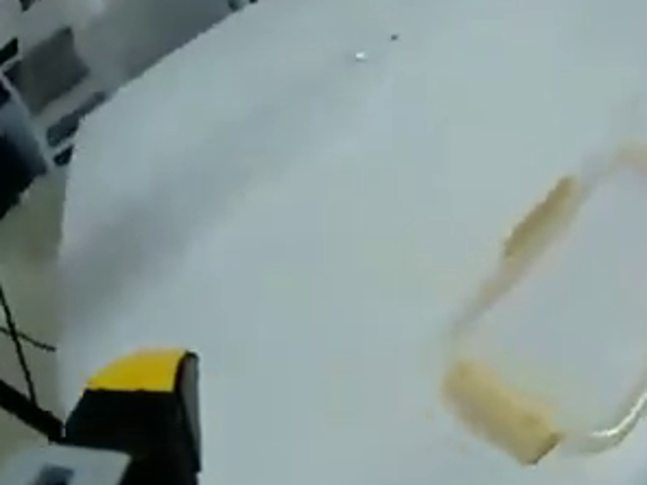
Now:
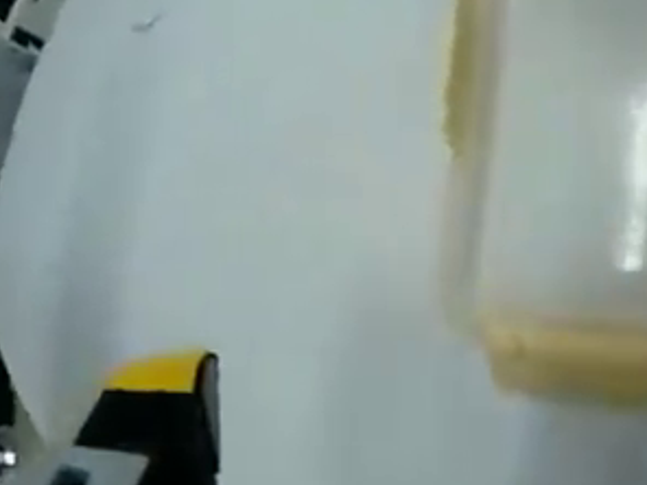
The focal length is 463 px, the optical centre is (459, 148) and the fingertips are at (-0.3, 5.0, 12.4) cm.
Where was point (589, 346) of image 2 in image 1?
[502, 392]
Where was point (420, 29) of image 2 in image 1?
[528, 185]
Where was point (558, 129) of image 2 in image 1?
[565, 283]
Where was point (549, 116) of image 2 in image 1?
[565, 274]
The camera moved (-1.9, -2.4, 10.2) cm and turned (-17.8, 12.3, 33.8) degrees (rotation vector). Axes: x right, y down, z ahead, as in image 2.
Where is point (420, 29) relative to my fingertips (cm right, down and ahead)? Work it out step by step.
In image 1: (528, 185)
Lens distortion: too large to triangulate
Depth ≈ 19.6 cm
Right of the camera ≈ -1.7 cm
Down from the camera ≈ -5.2 cm
From the fingertips = (right, down, depth) - fingertips = (-1.7, -5.2, 19.6) - (-0.3, 5.0, 12.4) = (-1.4, -10.2, 7.2) cm
Between the fingers? no
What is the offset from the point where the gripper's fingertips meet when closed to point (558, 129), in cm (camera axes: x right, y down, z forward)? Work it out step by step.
In image 1: (565, 283)
Lens distortion: too large to triangulate
Depth ≈ 15.7 cm
Right of the camera = (x - centre x) × depth / focal length = (558 - 459) × 15.7 / 463 = 3.4 cm
Down from the camera = (y - centre y) × depth / focal length = (129 - 148) × 15.7 / 463 = -0.6 cm
From the fingertips = (right, down, depth) - fingertips = (3.4, -0.6, 15.7) - (-0.3, 5.0, 12.4) = (3.7, -5.6, 3.3) cm
Between the fingers? no
